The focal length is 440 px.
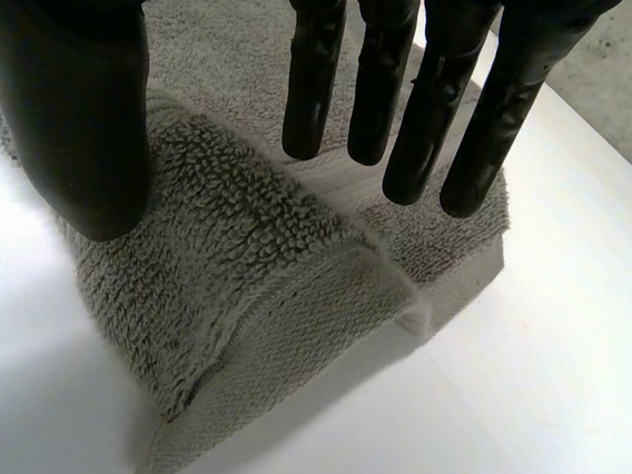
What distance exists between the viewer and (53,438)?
0.412 feet

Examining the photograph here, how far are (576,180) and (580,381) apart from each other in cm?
25.4

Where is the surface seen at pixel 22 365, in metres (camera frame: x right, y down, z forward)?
(-0.090, 0.039, 0.132)

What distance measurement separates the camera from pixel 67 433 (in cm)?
12.7

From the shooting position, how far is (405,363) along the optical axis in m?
0.188

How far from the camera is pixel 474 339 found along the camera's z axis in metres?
0.214

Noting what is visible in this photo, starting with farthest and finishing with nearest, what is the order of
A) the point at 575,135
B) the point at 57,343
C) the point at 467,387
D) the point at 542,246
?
the point at 575,135
the point at 542,246
the point at 467,387
the point at 57,343

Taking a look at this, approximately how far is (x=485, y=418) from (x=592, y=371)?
0.095m

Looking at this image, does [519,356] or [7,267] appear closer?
[7,267]

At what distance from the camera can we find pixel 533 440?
0.198m

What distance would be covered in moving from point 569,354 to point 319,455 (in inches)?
6.49

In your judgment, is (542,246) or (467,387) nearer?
(467,387)

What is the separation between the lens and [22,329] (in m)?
0.137

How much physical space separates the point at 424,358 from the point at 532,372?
0.069 m

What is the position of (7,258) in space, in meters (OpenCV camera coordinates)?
(-0.104, 0.007, 0.146)

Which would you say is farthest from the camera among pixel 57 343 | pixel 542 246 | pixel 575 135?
pixel 575 135

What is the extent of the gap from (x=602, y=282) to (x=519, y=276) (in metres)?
0.093

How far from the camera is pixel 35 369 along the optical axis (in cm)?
13.2

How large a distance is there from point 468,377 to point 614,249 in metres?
0.239

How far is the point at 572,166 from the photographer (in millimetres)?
441

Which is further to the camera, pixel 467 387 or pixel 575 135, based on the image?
pixel 575 135

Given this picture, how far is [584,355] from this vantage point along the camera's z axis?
0.809 ft

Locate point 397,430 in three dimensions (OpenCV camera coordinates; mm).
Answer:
(32, 76, 171)
